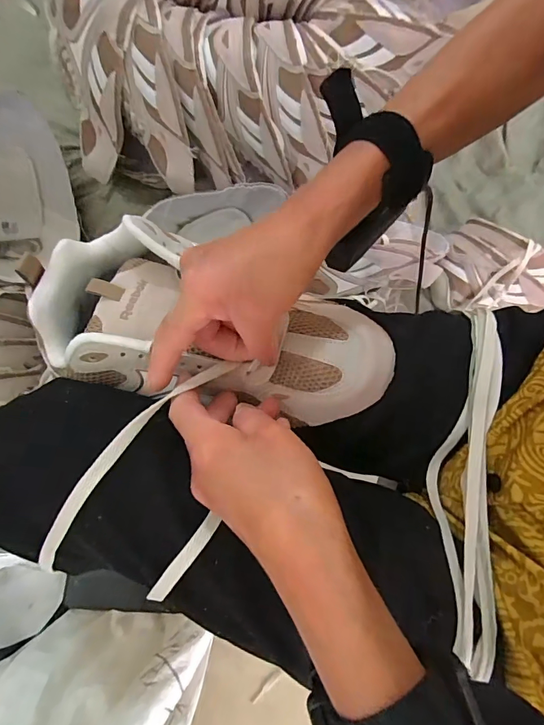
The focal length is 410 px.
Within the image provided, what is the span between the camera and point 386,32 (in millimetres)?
454

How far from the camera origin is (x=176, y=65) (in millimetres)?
457

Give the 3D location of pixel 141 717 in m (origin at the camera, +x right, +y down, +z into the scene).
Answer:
(-0.134, 0.366, 0.426)

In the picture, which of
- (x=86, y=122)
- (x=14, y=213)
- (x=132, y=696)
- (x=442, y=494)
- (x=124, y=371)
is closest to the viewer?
(x=124, y=371)

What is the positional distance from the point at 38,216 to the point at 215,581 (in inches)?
24.27

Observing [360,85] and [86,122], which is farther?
[86,122]

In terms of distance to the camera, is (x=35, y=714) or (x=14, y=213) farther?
(x=14, y=213)

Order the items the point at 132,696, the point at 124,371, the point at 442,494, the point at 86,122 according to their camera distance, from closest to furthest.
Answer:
1. the point at 124,371
2. the point at 442,494
3. the point at 132,696
4. the point at 86,122

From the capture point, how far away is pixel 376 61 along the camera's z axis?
0.468 meters

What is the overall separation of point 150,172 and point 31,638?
2.075 feet

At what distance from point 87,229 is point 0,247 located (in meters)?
0.133

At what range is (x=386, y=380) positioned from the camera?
0.947 ft

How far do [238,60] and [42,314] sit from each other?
0.358m

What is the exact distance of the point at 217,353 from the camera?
26.1 cm

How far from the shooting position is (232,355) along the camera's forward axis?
0.863ft

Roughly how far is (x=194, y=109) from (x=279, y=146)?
0.106 meters

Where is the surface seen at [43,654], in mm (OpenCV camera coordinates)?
(-271, 346, 490)

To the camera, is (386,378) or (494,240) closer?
(386,378)

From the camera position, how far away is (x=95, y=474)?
0.217m

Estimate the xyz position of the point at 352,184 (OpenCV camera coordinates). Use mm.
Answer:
(43, -94, 219)

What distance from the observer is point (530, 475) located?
0.247m

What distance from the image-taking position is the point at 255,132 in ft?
1.622

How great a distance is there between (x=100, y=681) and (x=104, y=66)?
698mm
